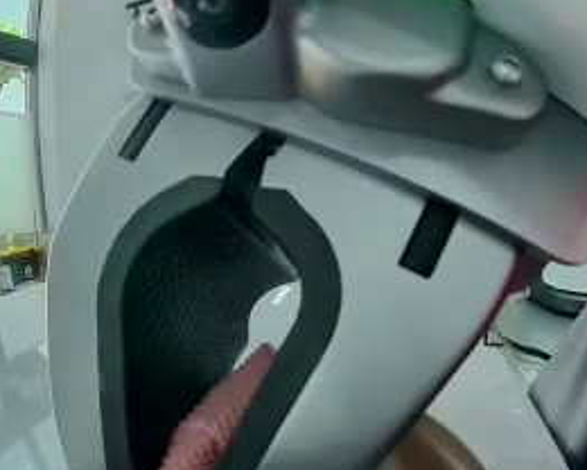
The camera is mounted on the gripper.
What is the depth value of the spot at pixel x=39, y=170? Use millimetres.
The camera is 3409 millimetres from the spot at pixel x=39, y=170.

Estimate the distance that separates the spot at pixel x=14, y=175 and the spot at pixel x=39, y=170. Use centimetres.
~34.5 centimetres

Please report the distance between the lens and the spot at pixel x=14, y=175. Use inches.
Roughly 121.3 inches.

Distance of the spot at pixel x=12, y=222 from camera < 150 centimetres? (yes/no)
no

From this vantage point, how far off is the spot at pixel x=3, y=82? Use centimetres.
291.2 centimetres.

